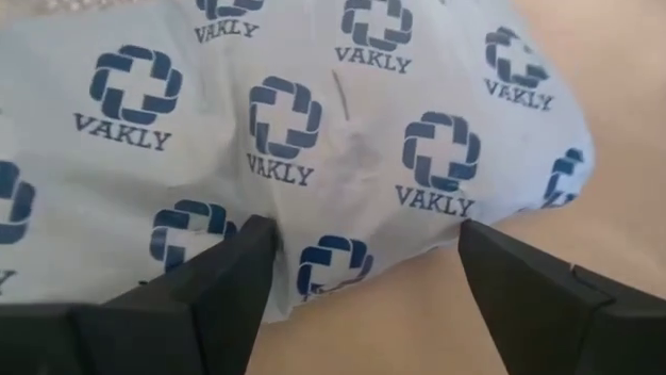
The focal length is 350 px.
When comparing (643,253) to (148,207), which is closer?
(148,207)

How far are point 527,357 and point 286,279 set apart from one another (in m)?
0.07

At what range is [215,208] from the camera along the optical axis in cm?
10.5

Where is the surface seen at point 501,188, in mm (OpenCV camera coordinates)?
(56, 0, 113)

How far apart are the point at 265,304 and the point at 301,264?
16 mm

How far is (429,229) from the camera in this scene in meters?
0.11

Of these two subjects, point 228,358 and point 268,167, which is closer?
point 228,358

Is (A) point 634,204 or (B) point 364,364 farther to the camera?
(A) point 634,204

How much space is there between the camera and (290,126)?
10.5cm

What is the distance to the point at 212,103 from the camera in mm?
108

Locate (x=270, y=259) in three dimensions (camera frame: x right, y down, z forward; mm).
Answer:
(-19, 22, 105)

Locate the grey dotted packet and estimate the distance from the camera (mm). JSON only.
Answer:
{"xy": [304, 134], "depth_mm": 105}

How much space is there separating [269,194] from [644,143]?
0.530 ft

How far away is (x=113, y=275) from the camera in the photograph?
97mm

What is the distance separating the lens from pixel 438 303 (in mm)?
116

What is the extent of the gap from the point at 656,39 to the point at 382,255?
0.19 metres

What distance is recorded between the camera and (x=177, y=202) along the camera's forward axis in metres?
0.10

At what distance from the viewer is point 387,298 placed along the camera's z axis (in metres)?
0.12
